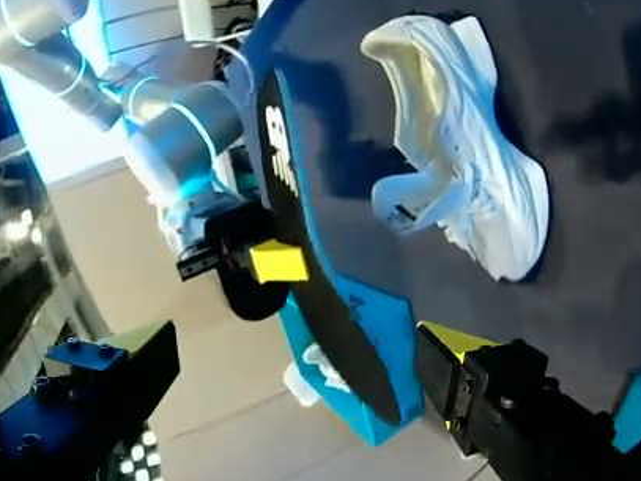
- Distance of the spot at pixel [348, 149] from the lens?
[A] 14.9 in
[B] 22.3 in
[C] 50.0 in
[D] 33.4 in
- B
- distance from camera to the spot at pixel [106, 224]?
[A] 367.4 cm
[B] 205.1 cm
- B
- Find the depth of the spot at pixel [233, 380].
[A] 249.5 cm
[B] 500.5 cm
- A
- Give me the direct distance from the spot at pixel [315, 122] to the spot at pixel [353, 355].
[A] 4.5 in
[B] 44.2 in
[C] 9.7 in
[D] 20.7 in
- D
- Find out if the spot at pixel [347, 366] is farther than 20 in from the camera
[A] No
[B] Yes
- A
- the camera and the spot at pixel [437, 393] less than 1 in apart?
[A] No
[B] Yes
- A
